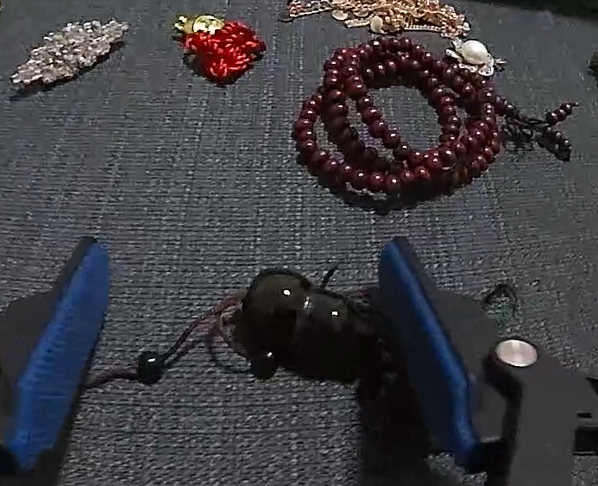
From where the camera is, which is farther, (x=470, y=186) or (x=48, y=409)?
(x=470, y=186)

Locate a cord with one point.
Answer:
(209, 318)

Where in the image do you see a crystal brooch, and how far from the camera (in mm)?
(70, 52), 154 mm

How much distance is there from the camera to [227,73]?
0.16 meters

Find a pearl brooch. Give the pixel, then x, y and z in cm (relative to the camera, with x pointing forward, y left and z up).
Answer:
(473,53), at (18.7, -6.8, 6.9)

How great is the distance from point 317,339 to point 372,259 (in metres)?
0.03

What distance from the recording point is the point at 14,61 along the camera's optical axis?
15.7 centimetres

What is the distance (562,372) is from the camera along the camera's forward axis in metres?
0.08

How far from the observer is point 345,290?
134 millimetres

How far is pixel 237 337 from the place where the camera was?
124 mm

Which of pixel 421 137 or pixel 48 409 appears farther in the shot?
pixel 421 137

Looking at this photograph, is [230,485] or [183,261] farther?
[183,261]

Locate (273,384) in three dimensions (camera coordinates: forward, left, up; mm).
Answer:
(119, 5, -33)

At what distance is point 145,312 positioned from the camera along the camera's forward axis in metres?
0.12

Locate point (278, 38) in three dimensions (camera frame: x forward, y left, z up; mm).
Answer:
(182, 7, 73)

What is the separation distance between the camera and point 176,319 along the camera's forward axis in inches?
4.85

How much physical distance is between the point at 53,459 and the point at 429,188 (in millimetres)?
124

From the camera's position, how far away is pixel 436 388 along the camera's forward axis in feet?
0.28

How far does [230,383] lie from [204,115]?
0.272 feet

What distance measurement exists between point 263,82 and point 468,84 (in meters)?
0.07
